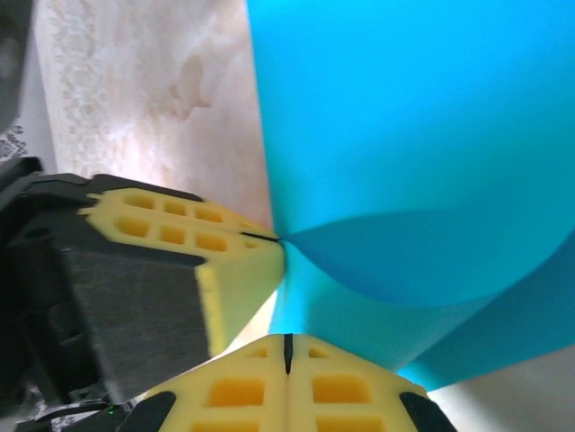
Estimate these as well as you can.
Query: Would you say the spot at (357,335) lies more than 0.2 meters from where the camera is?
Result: no
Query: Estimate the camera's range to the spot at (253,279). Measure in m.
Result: 0.116 meters
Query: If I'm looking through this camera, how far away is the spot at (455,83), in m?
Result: 0.076 meters
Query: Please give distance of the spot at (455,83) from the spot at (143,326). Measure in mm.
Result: 101 millimeters
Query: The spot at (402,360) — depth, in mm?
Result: 97 millimeters
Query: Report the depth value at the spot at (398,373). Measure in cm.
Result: 9.9 centimeters
